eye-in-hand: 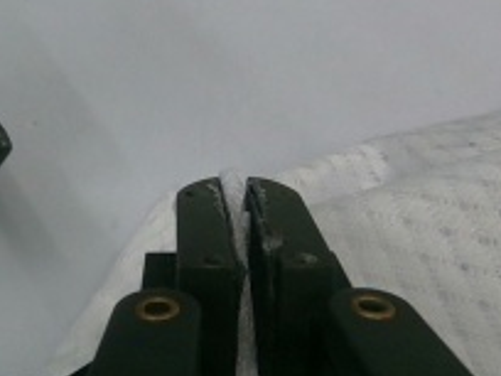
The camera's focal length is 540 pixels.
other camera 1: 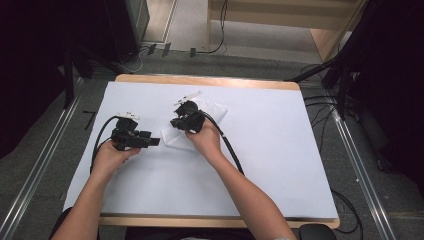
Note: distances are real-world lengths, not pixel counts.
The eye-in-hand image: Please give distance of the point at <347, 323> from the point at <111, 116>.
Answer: 0.15 meters
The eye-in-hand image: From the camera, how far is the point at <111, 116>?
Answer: 0.20 meters
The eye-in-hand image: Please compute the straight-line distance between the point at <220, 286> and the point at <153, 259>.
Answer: 0.02 meters
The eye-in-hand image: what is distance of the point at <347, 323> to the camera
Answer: 0.07 meters
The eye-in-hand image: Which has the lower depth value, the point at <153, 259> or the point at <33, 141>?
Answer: The point at <153, 259>
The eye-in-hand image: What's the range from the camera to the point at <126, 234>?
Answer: 0.18 meters
